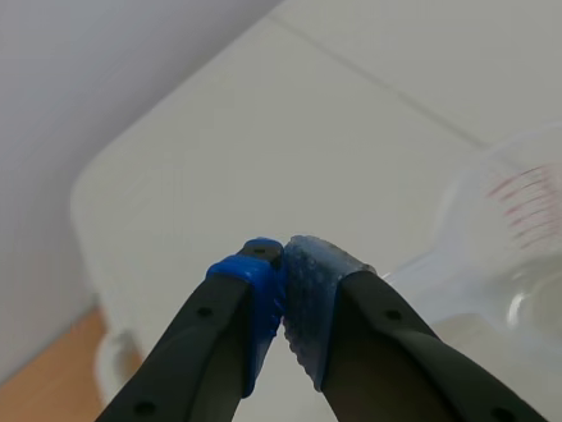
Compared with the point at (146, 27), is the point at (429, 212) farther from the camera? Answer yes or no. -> No
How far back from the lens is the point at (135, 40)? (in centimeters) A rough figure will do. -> Approximately 55 cm
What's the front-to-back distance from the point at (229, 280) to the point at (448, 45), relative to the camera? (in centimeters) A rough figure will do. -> Approximately 28 cm
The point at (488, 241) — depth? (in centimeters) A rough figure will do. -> Approximately 29 cm
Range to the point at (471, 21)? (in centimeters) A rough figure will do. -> Approximately 39 cm
